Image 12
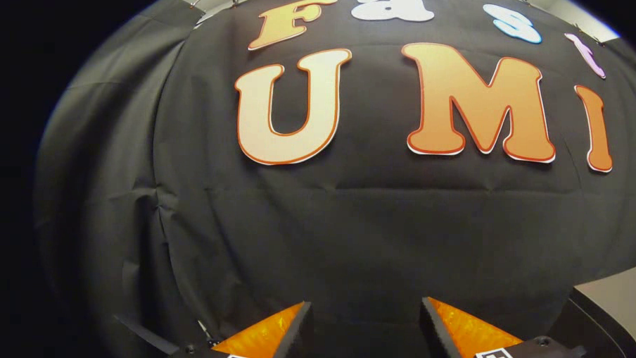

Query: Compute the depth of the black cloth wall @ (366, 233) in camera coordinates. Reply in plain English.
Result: 44.8 cm or so.
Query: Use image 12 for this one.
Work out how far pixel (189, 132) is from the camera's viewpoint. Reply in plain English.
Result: 57.6 cm, roughly.
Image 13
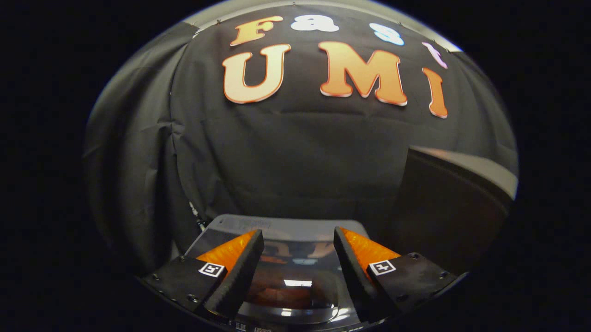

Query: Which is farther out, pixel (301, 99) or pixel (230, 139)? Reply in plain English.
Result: I think pixel (230, 139).
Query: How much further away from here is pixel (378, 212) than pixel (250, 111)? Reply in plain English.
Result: Pixel (378, 212) is 11.6 cm farther back.
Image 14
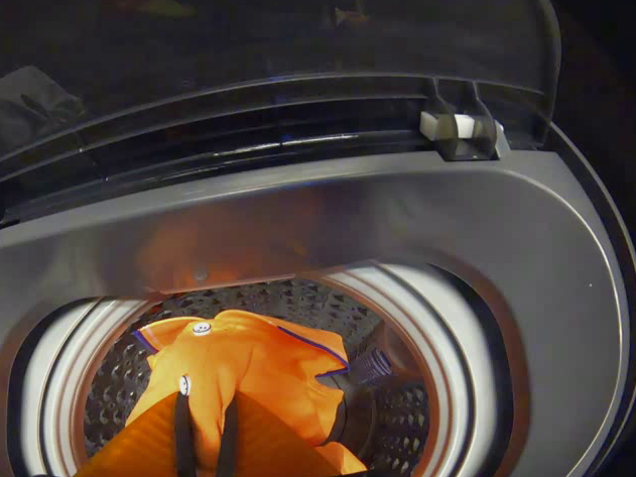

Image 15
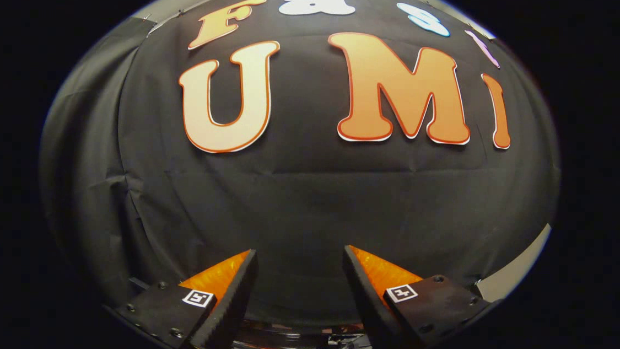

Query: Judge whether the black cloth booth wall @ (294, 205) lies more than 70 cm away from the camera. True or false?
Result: false
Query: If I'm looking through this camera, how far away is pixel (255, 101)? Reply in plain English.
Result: Approximately 33.8 cm.
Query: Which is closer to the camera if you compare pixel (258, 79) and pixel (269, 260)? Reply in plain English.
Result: Closer: pixel (258, 79)
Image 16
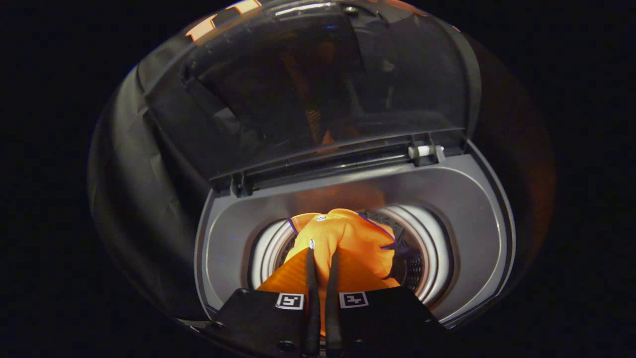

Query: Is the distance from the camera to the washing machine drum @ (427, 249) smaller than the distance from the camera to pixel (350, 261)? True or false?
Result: false
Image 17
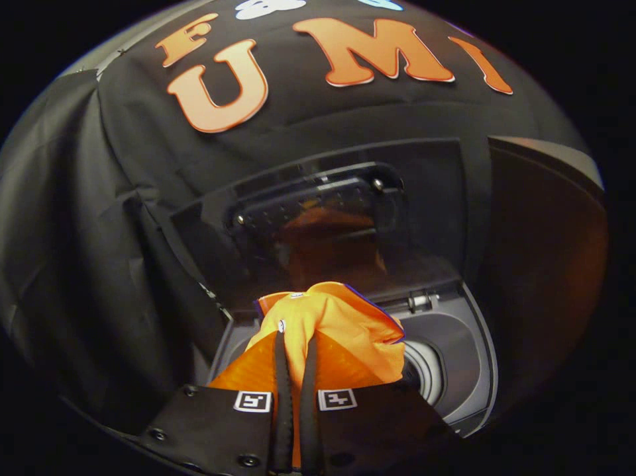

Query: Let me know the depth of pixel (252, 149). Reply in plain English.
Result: The depth is 51.4 cm.
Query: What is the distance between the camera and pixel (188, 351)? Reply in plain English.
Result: Depth: 55.4 cm.
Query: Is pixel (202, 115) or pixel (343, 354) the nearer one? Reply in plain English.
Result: The closer one is pixel (343, 354).
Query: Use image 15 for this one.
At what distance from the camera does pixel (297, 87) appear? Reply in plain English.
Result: Roughly 32.4 cm.
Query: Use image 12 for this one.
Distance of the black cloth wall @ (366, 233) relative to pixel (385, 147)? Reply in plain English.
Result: Somewhere around 20.5 cm.
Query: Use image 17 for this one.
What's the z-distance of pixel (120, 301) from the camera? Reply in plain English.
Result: The depth is 38.5 cm.
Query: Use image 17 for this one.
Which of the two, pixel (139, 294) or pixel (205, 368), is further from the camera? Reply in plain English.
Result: The more distant is pixel (205, 368).
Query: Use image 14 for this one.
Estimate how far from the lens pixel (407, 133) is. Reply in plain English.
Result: Depth: 13.8 cm.
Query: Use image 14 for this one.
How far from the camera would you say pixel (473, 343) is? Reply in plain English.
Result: Its depth is about 15.3 cm.
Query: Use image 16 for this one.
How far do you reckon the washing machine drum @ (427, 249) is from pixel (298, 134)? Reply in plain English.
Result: Close to 23.6 cm.
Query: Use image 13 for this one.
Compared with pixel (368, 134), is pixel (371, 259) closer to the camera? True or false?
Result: true
